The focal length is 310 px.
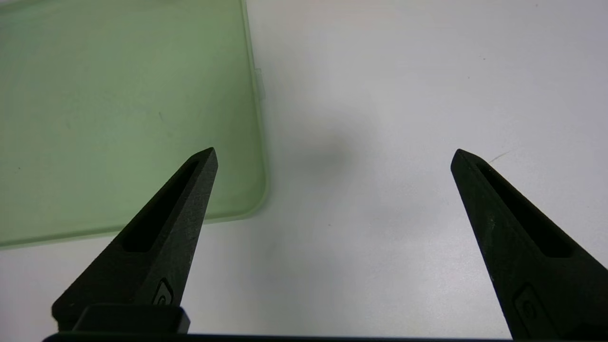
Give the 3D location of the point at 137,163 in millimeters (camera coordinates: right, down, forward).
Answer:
(-176, -10, 319)

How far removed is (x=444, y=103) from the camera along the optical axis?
0.270 meters

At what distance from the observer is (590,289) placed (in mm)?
63

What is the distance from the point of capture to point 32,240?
1.112 feet

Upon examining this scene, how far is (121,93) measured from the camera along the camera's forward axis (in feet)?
1.061

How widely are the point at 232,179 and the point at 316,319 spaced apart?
0.154 meters

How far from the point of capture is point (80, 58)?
333 millimetres

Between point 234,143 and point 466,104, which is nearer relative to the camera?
point 466,104

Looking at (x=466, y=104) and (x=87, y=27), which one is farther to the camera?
(x=87, y=27)

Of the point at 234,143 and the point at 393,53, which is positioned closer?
the point at 393,53

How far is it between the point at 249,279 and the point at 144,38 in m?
0.270

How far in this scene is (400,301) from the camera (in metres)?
0.272

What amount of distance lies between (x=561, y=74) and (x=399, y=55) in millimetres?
133

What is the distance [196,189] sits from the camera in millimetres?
98

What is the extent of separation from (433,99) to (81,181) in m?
0.368

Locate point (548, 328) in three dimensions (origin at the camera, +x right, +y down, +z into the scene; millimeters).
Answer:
(53, 34, 66)

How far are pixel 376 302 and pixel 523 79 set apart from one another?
231 millimetres

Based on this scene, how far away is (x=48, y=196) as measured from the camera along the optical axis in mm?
337

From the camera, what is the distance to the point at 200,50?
30.9cm

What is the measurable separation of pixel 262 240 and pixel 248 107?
0.424 ft

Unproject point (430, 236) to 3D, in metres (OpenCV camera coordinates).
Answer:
(0.109, 0.055, 0.269)
